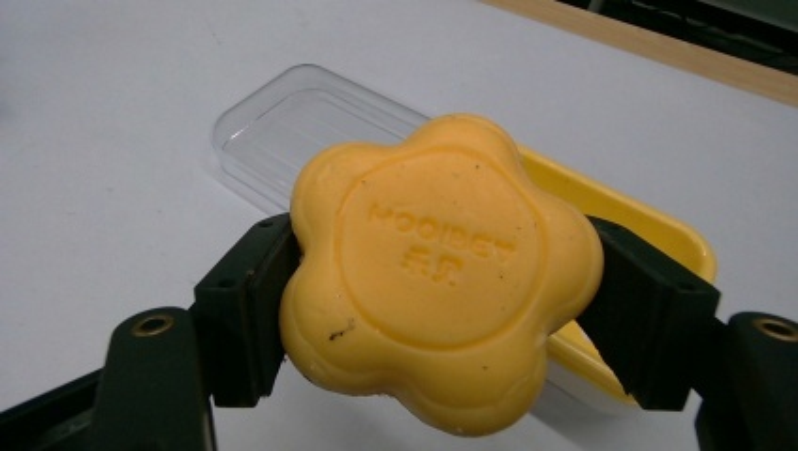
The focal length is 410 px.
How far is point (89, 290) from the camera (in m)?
0.200
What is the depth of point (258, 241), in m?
0.079
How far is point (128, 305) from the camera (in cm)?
19.6
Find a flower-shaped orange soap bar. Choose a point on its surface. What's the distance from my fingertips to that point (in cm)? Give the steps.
Where the fingertips would meet: pixel (430, 249), depth ≈ 11.2 cm
Flower-shaped orange soap bar: pixel (450, 269), depth ≈ 6.4 cm
Forward = object depth - fingertip depth = 6.4 - 11.2 = -4.8 cm
Right of the fingertips ≈ -0.1 cm
Down from the fingertips ≈ 0.0 cm
Straight-line distance = sqrt(forward^2 + right^2 + down^2) = sqrt((-4.8)^2 + (-0.1)^2 + 0.0^2) = 4.8 cm
